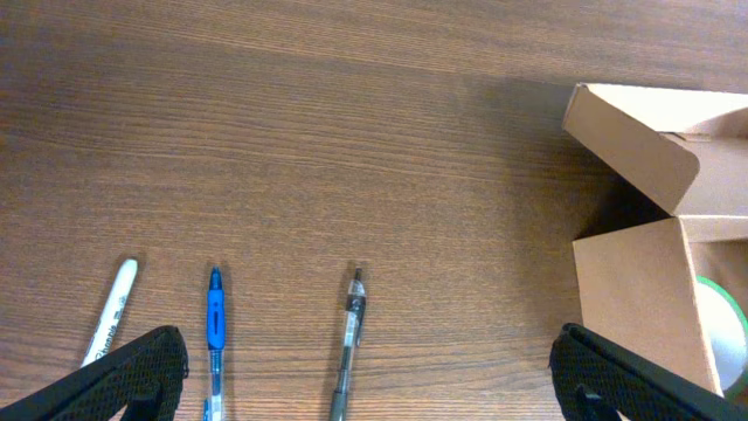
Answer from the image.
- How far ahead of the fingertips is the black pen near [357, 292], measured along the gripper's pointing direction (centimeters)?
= 16.0
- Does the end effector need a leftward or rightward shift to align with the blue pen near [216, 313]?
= left
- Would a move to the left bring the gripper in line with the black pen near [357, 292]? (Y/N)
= Y
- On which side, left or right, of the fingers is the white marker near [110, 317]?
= left
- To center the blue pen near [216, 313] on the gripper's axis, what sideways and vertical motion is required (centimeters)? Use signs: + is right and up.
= (-11.0, -10.9)
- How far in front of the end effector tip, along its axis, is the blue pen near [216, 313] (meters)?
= 0.135
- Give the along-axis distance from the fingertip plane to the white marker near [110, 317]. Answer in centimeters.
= 12.6
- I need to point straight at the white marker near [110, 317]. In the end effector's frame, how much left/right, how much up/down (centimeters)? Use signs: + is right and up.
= (-17.9, -10.4)
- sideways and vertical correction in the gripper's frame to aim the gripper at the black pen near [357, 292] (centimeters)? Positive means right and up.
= (-1.3, -10.9)
